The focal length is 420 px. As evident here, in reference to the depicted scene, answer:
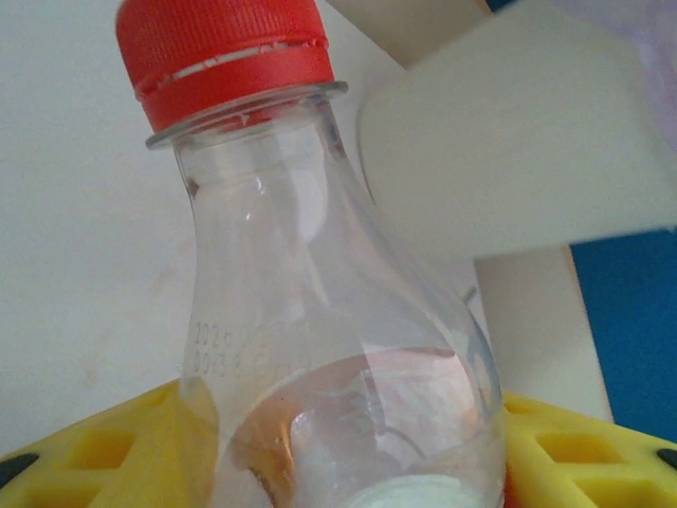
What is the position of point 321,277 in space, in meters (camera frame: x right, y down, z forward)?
(-0.003, 0.004, 0.072)

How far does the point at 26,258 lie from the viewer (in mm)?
172

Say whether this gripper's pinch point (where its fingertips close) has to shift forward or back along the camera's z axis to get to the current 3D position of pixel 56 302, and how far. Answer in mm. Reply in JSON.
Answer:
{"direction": "forward", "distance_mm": 84}

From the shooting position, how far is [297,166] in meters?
0.07

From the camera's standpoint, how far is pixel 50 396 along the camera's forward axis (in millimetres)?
168

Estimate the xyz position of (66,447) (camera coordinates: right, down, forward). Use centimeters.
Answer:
(-4.4, 3.1, 6.6)

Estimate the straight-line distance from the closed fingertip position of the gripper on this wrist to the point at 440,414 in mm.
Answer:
34

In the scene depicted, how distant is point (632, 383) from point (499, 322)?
0.19 meters

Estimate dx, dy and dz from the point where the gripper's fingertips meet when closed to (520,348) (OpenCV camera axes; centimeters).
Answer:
(28.5, 11.5, 55.9)

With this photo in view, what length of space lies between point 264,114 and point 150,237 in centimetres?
17.4

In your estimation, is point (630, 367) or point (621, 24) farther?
point (630, 367)

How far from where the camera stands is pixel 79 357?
18.0cm

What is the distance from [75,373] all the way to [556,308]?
0.63 metres

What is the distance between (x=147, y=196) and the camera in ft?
0.73

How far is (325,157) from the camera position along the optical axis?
77 mm

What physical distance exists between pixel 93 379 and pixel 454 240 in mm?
333

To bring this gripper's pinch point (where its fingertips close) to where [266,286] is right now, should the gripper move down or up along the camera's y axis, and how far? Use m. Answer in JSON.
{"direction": "up", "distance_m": 0.029}

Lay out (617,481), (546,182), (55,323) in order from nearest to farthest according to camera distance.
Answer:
1. (617,481)
2. (55,323)
3. (546,182)

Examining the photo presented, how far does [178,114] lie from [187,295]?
6.97 inches

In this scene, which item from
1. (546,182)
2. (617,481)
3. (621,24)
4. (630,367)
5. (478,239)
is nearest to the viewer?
(617,481)

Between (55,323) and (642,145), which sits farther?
(642,145)

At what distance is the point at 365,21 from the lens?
0.51m

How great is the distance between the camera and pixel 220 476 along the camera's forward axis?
0.209 ft

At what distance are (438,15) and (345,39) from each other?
0.483 ft

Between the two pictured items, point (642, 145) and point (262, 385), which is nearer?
point (262, 385)

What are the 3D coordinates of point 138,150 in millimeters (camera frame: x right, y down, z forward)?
(-109, -56, 225)

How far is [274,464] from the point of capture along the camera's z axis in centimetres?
6.1
